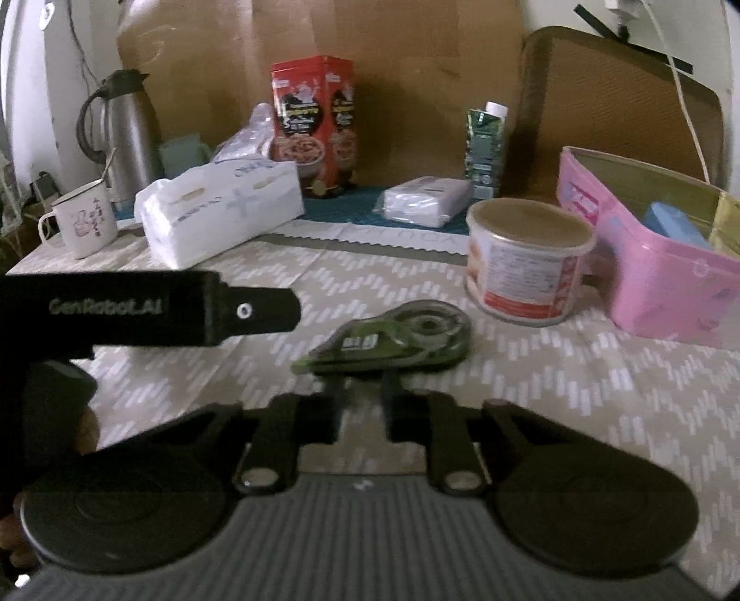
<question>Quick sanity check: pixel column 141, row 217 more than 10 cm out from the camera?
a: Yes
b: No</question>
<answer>a</answer>
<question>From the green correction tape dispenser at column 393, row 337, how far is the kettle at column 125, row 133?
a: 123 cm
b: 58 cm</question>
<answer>b</answer>
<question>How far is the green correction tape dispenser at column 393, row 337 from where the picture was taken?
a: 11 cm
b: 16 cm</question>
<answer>b</answer>
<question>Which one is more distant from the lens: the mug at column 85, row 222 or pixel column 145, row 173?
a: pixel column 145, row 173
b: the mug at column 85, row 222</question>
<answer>a</answer>
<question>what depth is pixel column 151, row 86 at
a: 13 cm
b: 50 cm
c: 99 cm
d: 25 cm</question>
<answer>b</answer>
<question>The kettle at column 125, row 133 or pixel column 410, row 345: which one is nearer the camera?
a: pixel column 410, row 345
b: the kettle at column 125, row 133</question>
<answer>a</answer>
